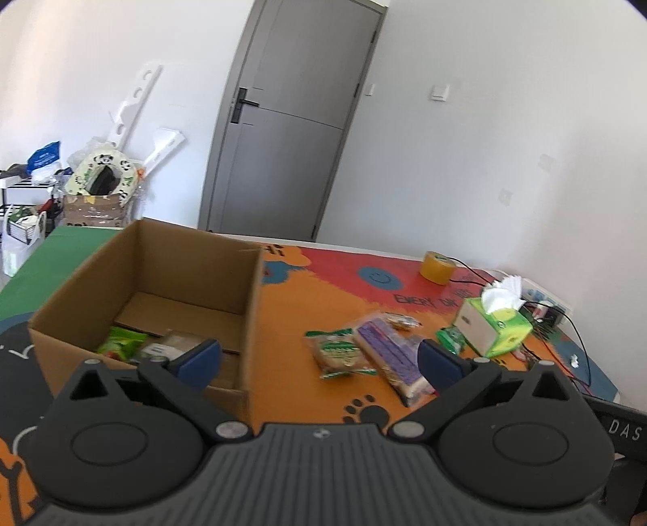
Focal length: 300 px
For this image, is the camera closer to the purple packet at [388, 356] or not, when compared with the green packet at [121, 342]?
No.
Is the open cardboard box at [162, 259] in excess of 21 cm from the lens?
Yes.
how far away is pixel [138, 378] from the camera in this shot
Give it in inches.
I'd estimate 3 in.
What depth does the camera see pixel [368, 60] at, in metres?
I'd say 1.67 m.
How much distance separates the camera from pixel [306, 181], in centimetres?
It's 201 cm away.
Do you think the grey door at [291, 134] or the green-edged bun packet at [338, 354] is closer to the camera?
I'd say the green-edged bun packet.
